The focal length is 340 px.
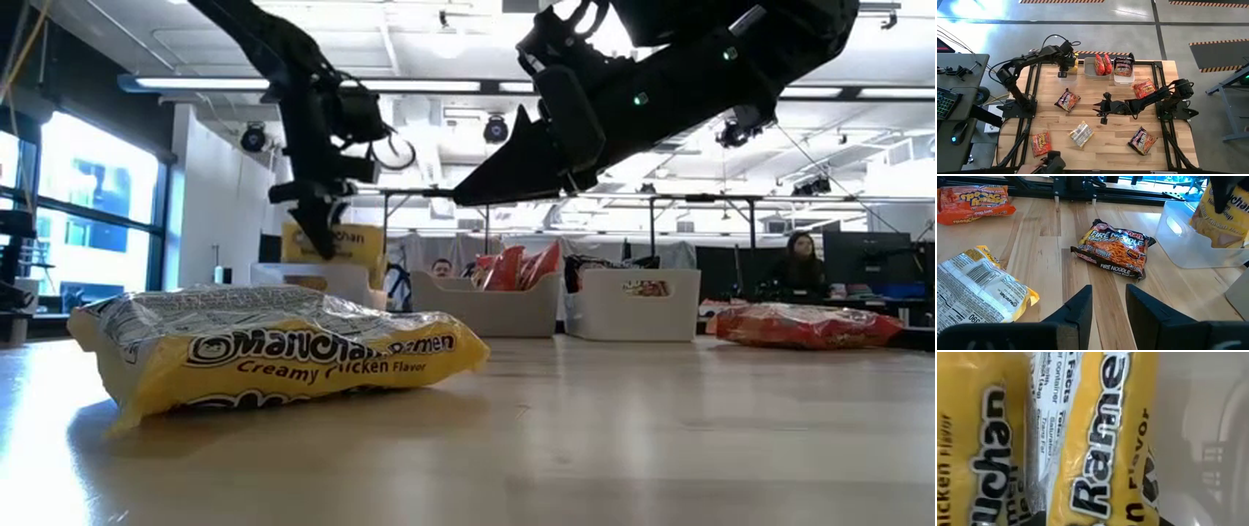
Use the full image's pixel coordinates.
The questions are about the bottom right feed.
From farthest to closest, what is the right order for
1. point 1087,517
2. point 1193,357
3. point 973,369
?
1. point 1193,357
2. point 973,369
3. point 1087,517

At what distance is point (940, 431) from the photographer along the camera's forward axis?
0.351ft

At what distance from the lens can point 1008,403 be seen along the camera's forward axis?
0.117 metres

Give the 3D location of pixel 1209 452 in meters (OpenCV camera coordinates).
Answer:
(0.065, 0.008, 0.193)

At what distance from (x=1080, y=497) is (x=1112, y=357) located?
3.0cm

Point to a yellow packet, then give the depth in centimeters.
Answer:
(1095, 479), 6.6 centimeters

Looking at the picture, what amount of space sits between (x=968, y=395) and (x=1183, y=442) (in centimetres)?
12.7

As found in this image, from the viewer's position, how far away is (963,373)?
4.23 inches

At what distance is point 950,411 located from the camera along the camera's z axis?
107 mm

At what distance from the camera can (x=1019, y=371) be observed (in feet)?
0.395

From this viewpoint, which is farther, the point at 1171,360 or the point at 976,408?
the point at 1171,360

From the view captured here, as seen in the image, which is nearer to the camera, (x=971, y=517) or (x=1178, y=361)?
(x=971, y=517)

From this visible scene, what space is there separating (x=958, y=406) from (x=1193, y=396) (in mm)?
130

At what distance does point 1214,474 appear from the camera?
194 millimetres

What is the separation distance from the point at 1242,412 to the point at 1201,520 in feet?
0.210

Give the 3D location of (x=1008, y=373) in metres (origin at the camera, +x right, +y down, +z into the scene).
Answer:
(-0.029, -0.022, 0.116)

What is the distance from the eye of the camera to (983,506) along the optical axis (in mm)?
112

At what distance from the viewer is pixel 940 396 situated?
10.6 centimetres
